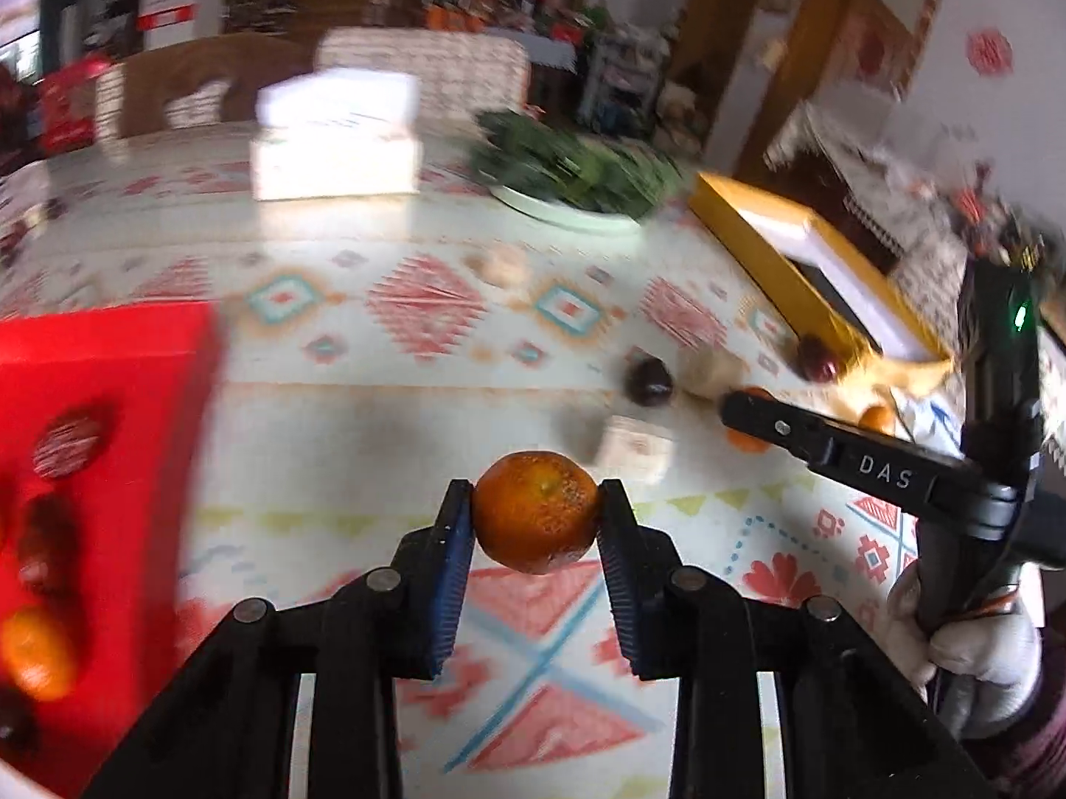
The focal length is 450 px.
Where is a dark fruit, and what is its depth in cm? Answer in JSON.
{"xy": [646, 385], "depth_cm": 23.4}
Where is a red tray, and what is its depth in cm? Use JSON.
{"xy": [147, 361], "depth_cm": 18.2}
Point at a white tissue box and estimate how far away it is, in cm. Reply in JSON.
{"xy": [331, 161], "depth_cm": 31.6}
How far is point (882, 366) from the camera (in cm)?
28.8
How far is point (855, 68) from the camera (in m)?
1.842
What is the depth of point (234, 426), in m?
0.178
